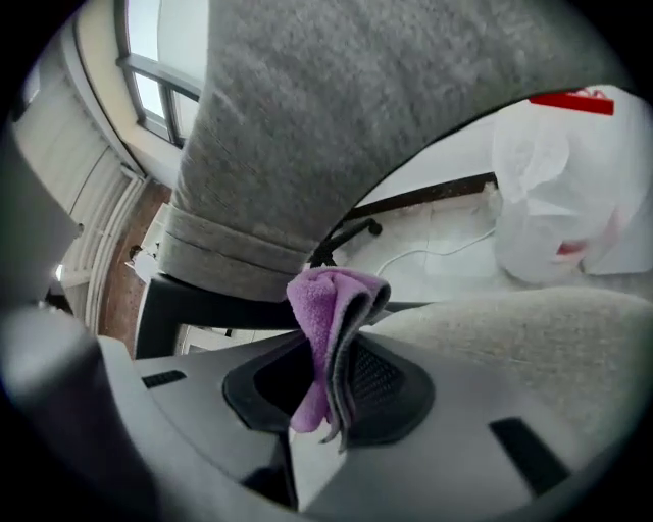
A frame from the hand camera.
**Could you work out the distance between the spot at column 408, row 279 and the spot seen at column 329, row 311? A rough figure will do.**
My estimate is 653 mm.

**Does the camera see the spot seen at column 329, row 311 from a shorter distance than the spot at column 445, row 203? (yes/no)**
yes

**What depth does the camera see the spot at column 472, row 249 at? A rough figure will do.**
Roughly 468 mm from the viewpoint.

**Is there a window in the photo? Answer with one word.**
Yes

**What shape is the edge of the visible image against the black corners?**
The edge is curved, like part of a circle.

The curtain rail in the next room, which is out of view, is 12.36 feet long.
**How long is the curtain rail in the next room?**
12.36 feet

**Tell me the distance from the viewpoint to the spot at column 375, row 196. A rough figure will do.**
I'd say 826 mm.

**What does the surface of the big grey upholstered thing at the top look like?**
It looks like mottled grey fabric with a seam near its lower edge.

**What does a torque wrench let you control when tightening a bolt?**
The amount of torque applied

